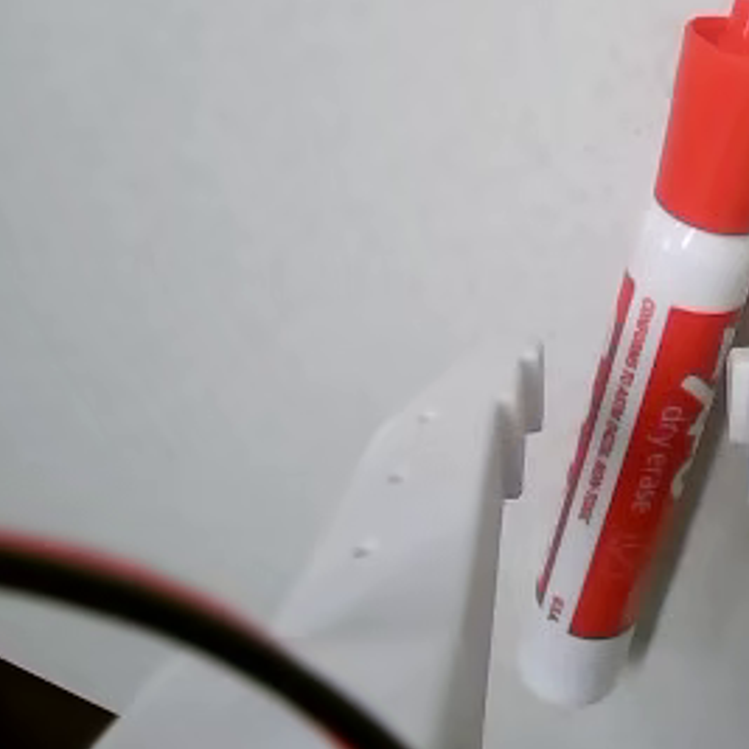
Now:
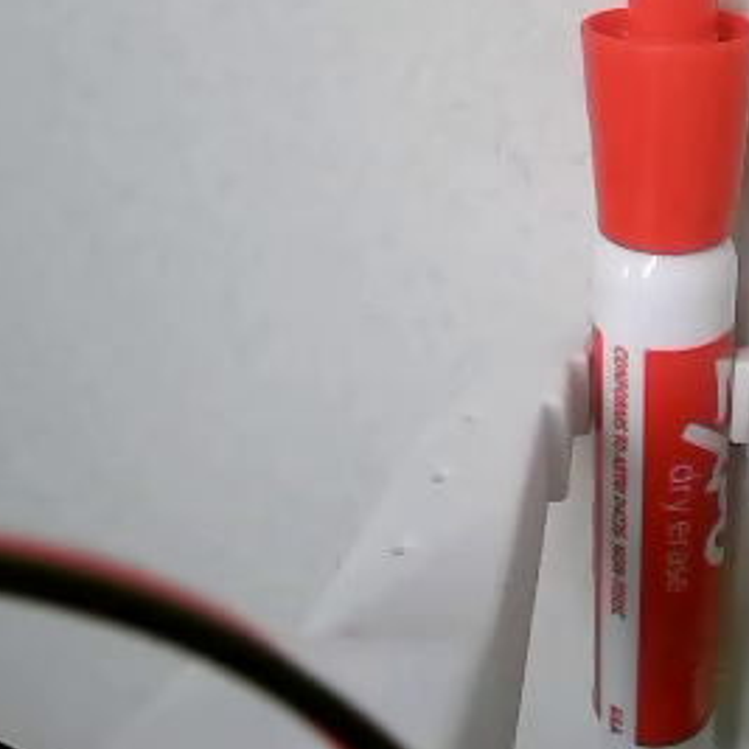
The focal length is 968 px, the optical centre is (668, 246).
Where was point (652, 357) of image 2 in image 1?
[674, 313]
